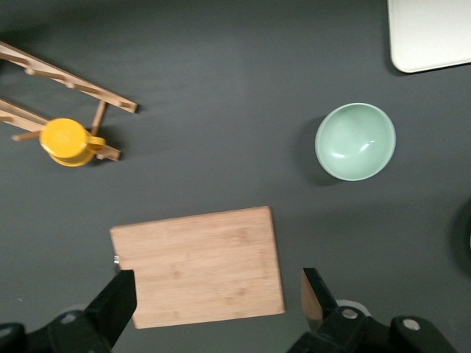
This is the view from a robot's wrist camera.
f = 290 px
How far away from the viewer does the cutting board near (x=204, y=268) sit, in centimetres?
60 cm
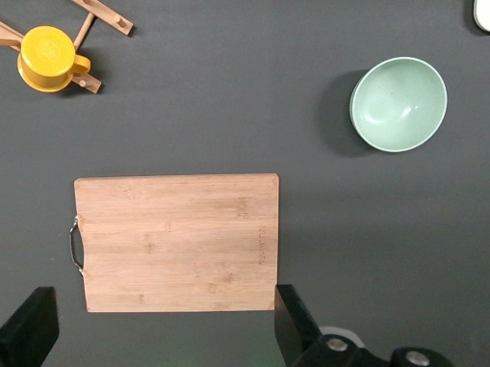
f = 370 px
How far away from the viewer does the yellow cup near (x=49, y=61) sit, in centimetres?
48 cm
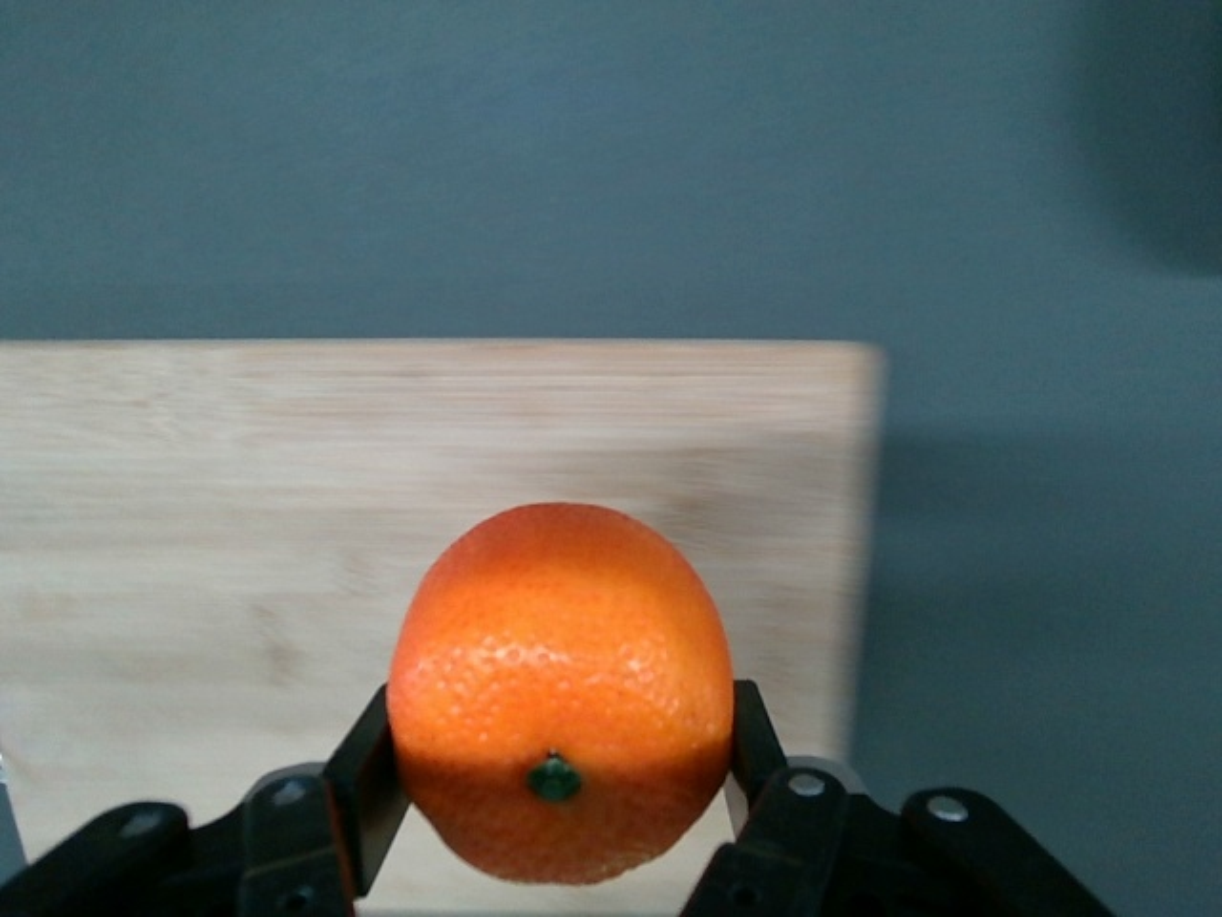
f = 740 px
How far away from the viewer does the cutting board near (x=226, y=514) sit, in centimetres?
26 cm
